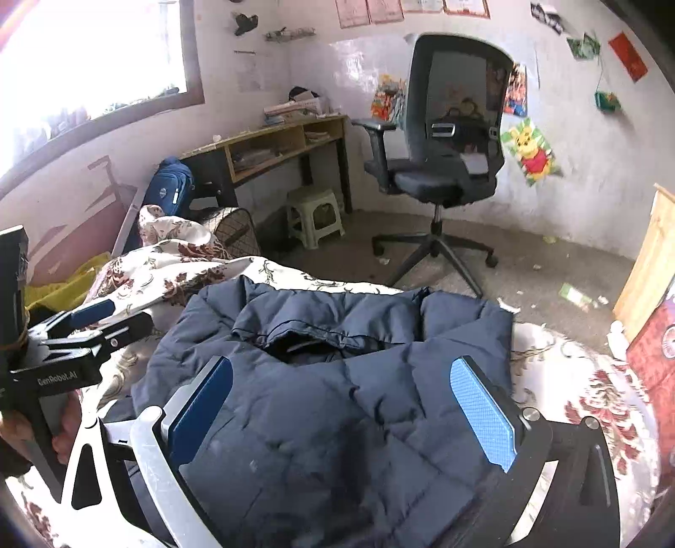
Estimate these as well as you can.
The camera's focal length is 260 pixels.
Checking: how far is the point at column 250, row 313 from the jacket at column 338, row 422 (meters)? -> approx 0.208 m
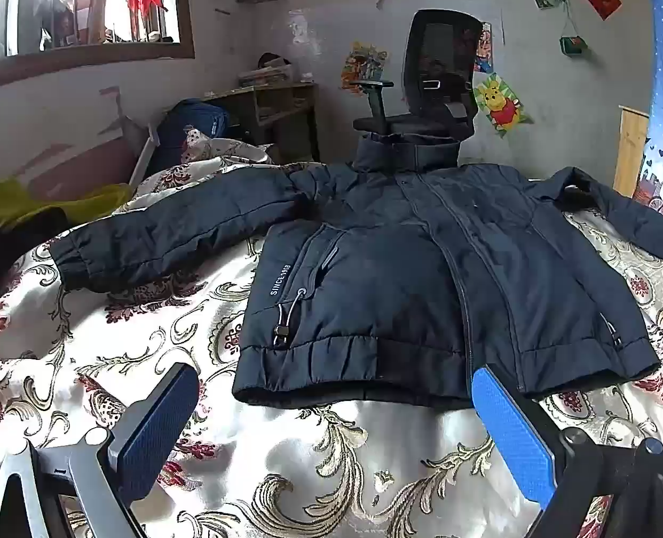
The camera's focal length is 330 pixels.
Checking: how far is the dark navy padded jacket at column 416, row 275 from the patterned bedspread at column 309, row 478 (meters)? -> approx 0.185 m
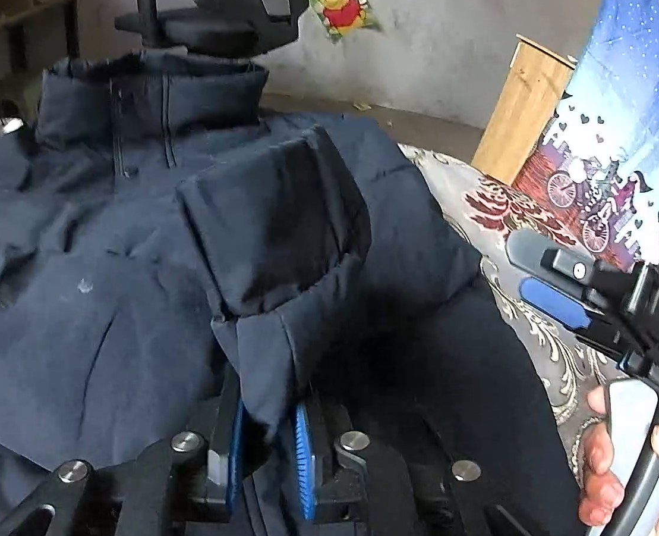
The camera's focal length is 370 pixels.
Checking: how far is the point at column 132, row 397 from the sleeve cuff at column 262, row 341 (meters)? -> approx 0.075 m
